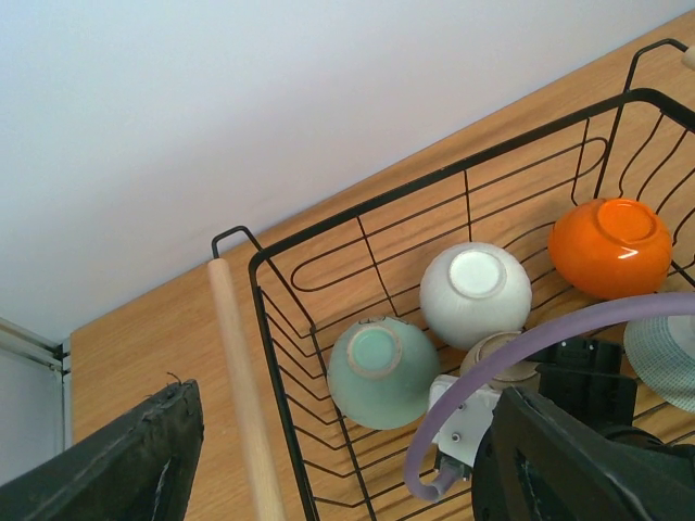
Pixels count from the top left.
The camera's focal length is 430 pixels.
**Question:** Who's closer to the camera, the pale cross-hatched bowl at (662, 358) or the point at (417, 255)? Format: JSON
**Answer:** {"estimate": "pale cross-hatched bowl at (662, 358)"}

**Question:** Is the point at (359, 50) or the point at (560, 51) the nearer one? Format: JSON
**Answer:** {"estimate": "point at (359, 50)"}

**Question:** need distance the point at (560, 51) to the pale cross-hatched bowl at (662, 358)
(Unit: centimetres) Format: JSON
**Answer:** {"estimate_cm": 45.6}

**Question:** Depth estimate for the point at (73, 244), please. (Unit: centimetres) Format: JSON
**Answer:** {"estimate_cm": 51.5}

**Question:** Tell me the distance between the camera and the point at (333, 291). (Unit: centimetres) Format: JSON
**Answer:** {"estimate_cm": 54.6}

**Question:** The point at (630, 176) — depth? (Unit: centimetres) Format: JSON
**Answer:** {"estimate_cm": 53.1}

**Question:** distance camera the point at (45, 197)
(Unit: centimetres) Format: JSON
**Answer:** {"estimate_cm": 45.7}

